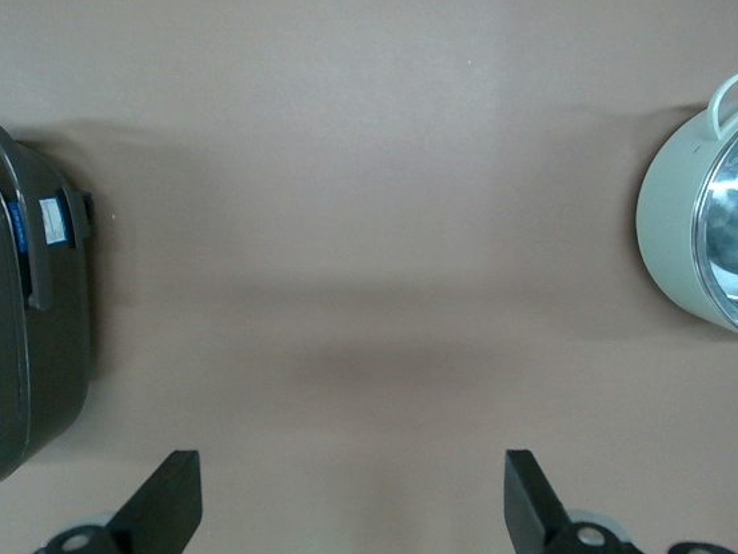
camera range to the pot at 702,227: 45cm
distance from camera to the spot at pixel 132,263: 62cm
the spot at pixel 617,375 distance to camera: 61cm
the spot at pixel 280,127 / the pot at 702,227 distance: 43cm
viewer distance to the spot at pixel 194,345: 64cm
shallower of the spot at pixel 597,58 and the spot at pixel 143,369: the spot at pixel 597,58
